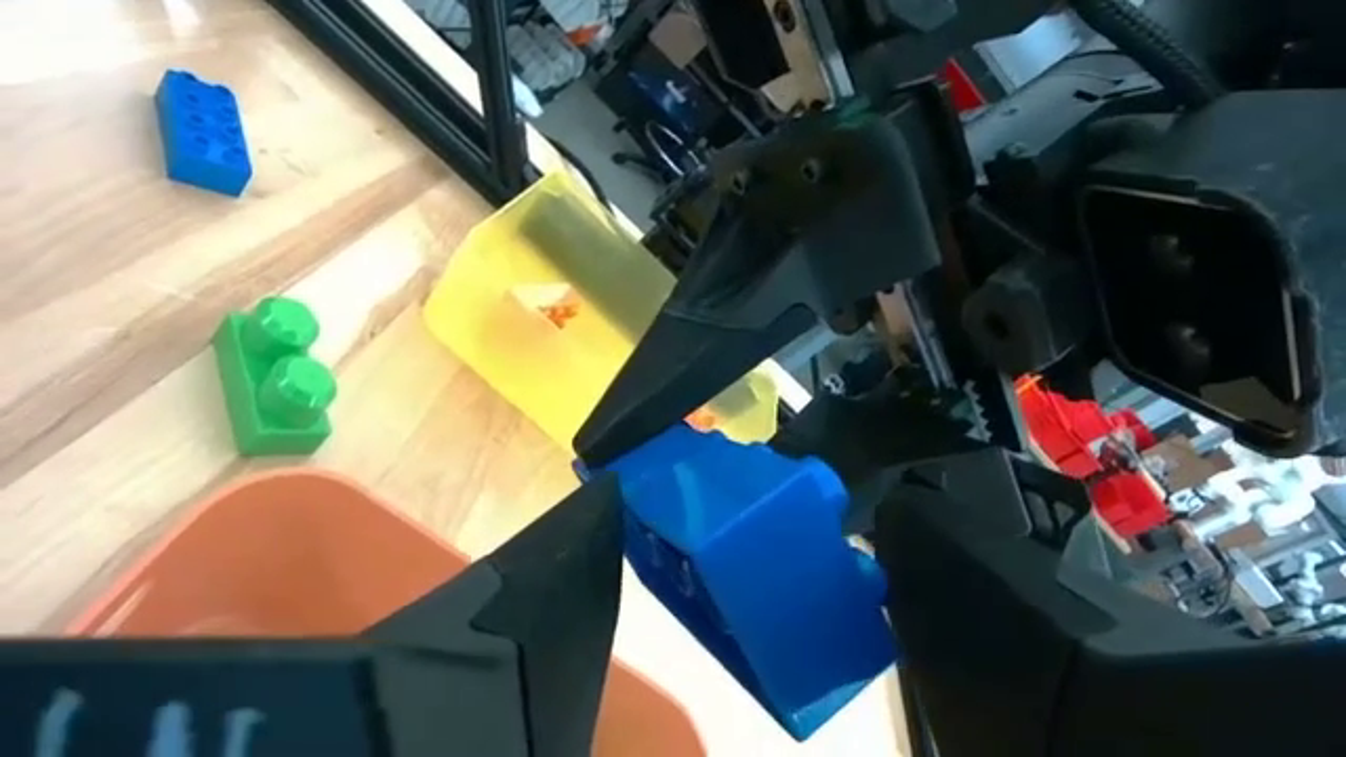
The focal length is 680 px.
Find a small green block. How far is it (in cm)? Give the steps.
Position in the image: (278, 381)
Opposite edges: (261, 302), (293, 452)
Size in the image = √((293 - 261)² + (452 - 302)²) = 153 px
True size ≈ 6.6 cm
Depth = focal length × true size / size in the image = 680 × 6.6 / 153 = 29.3 cm
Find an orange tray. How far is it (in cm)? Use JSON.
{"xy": [291, 560], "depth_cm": 23.1}
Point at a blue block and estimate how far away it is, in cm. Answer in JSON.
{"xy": [207, 165], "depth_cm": 33.8}
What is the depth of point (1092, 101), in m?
0.15
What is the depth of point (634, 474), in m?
0.11
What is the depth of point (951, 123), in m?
0.13
